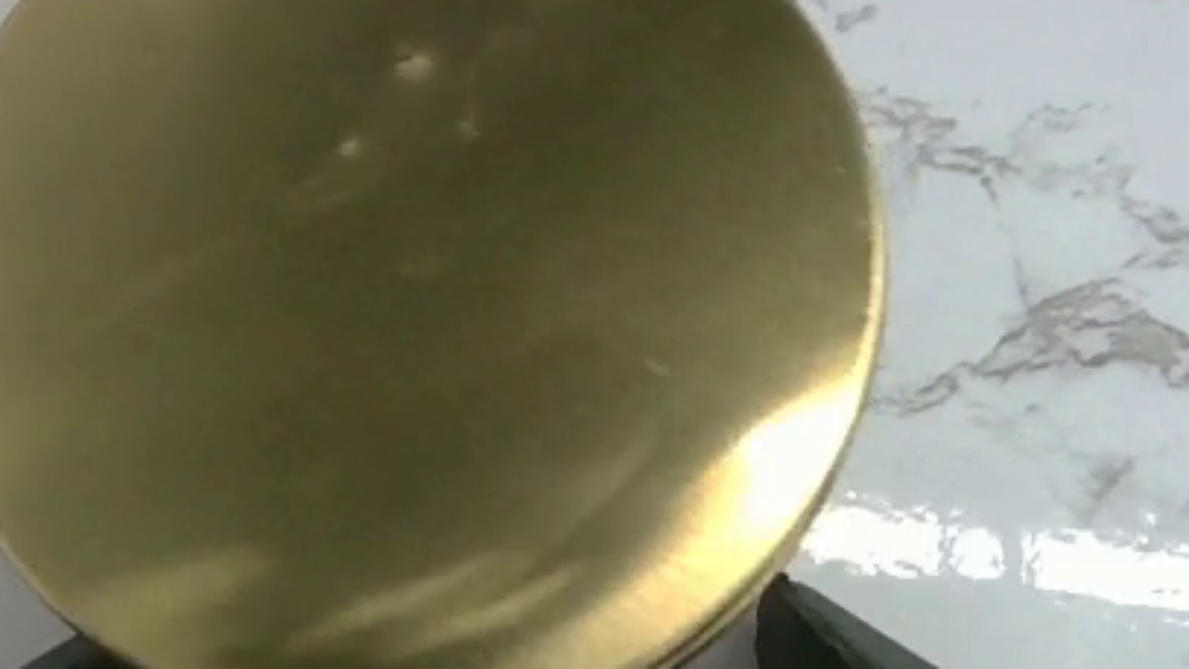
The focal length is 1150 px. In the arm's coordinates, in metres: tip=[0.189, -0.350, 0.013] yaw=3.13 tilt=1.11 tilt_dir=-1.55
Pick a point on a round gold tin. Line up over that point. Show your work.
Round gold tin: pixel (398, 267)
Where the gripper would land: (474, 617)
Error right in the picture ~ -0.001 m
Error up in the picture ~ 0.023 m
Picture right, in the arm's axes = (cos(yaw), sin(yaw)) = (cos(3.13), sin(3.13)) = (-1.000, 0.012)
Picture up, in the arm's axes = (-sin(yaw), cos(yaw)) = (-0.012, -1.000)
Move = error right * picture right + error up * picture up = -0.001 * (-1.000, 0.012) + 0.023 * (-0.012, -1.000) = (0.001, -0.023) m
New position = tip + move = (0.189, -0.350) + (0.001, -0.023) = (0.190, -0.373) m
Length of the move = sqrt(0.001**2 + (-0.023)**2) = 0.023 m
Lined up before moving (within 0.02 m)? 0.023 >= 0.02, so no
